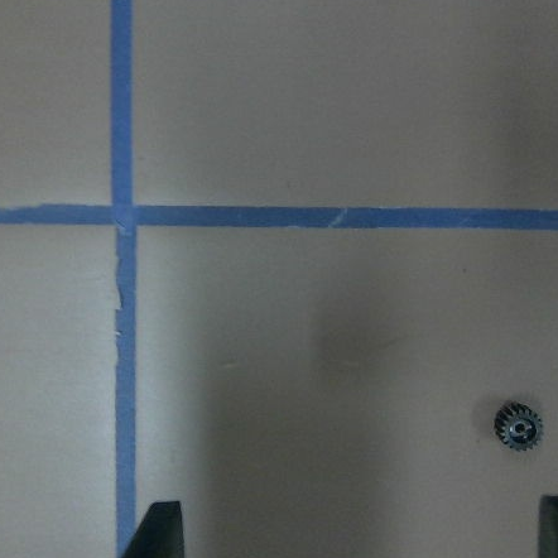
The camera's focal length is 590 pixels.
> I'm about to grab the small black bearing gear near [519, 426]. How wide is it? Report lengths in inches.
about 1 inch
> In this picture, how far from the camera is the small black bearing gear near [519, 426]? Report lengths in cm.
about 29 centimeters
